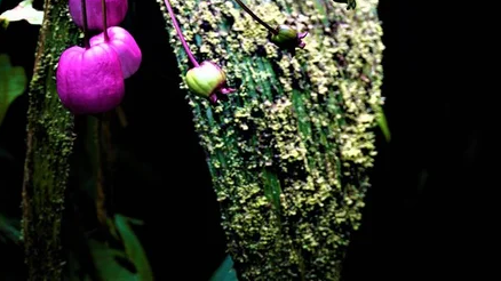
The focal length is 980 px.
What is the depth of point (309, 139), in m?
0.333
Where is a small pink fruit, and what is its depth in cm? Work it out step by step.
Pixel: (89, 79)
Opposite edges: (80, 47), (100, 112)
Apparent span = √((100 − 80)² + (112 − 47)²) = 68 px
Physical span ≈ 1.8 cm
Distance from the camera = focal length × physical span ÷ apparent span = 980 × 1.8 ÷ 68 = 25.9 cm
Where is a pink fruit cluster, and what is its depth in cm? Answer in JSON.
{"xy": [103, 50], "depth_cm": 26.6}
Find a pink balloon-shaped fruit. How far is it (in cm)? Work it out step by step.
Pixel: (121, 48)
Opposite edges: (101, 32), (137, 69)
Apparent span = √((137 − 101)² + (69 − 32)²) = 52 px
Physical span ≈ 1.5 cm
Distance from the camera = focal length × physical span ÷ apparent span = 980 × 1.5 ÷ 52 = 28.3 cm
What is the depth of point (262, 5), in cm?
34.9
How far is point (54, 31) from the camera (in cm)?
33.3
